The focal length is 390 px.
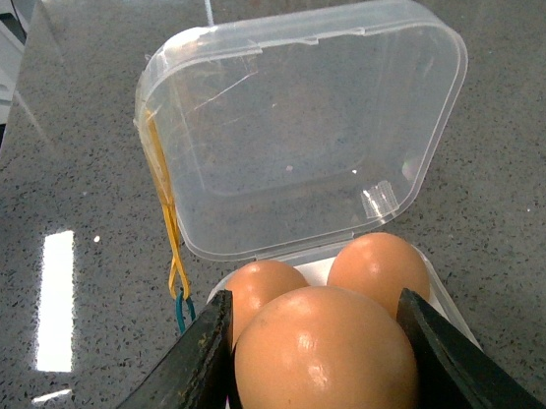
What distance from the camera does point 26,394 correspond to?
18.1cm

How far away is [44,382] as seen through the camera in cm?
18.4

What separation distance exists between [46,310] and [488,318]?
233mm

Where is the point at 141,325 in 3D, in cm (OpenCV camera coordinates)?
(-6.8, 6.3, 20.1)

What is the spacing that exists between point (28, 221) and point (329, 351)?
250 millimetres

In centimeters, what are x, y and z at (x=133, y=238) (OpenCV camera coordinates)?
(-8.6, 2.1, 24.0)

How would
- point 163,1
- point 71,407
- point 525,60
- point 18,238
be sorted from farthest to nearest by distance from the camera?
point 163,1 > point 525,60 > point 18,238 > point 71,407

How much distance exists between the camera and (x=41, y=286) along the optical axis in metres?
0.22

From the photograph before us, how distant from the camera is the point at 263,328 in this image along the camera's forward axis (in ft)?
0.27

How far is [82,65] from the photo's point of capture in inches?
15.63

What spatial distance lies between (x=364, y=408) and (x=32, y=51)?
495 mm

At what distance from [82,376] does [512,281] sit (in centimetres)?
22.6

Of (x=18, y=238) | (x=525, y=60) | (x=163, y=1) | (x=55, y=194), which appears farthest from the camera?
(x=163, y=1)

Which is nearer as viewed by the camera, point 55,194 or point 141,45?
point 55,194

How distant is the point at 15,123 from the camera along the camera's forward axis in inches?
13.15

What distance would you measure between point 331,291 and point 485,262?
0.17 metres

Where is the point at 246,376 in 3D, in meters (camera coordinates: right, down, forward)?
(-0.005, 0.035, 0.078)

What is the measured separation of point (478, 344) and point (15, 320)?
0.774ft

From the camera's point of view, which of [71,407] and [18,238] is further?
[18,238]

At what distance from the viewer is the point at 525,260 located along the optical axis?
0.711 feet

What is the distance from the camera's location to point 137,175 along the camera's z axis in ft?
0.91

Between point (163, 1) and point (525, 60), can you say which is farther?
point (163, 1)

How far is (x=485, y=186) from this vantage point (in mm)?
258
